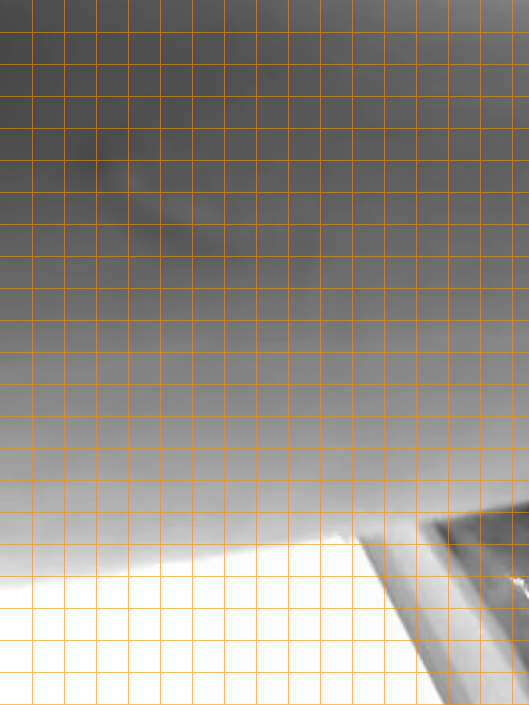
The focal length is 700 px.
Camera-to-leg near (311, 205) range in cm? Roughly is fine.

Roughly 5 cm from the viewpoint.

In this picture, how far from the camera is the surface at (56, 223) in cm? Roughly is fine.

Close to 5 cm.

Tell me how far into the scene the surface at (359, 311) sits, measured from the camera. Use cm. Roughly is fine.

It's 6 cm away.

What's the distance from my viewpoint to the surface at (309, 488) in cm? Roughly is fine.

Looks like 6 cm.

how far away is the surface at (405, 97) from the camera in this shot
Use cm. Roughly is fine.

That's 5 cm.

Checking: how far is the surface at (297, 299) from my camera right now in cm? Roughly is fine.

It's 5 cm away.

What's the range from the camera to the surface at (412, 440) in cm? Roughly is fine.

Estimated at 6 cm.

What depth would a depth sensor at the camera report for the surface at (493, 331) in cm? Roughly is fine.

The surface at (493, 331) sits about 6 cm away.

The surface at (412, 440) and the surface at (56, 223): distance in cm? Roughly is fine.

The distance is about 4 cm.

